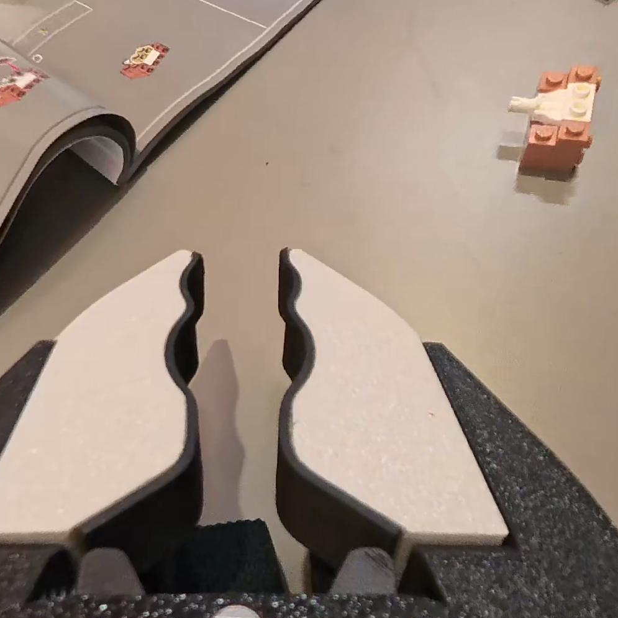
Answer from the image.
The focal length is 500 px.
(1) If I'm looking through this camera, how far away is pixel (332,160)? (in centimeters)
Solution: Pixel (332,160) sits about 19.7 cm away.
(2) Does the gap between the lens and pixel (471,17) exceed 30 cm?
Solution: nope
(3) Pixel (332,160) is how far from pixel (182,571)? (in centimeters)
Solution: It's about 15.2 cm.
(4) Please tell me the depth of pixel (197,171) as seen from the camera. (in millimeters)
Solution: Approximately 203 mm.
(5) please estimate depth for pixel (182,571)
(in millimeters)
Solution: Roughly 143 mm from the viewpoint.
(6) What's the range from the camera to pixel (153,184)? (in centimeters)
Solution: Looks like 20.3 cm.
